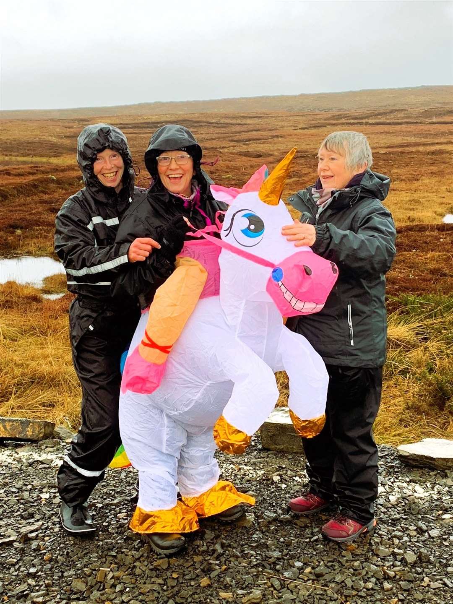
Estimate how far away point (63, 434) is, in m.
5.211
